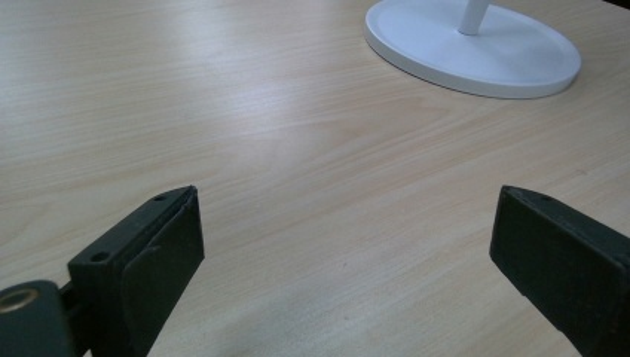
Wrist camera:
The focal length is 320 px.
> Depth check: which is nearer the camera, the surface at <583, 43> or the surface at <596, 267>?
The surface at <596, 267>
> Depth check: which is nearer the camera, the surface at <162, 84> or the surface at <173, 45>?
The surface at <162, 84>
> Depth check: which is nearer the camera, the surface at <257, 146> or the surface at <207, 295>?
The surface at <207, 295>
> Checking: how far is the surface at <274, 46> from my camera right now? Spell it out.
Twenty-nine centimetres
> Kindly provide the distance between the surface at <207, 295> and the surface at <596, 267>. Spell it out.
Thirteen centimetres
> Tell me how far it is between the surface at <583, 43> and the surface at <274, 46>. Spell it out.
Thirty-four centimetres
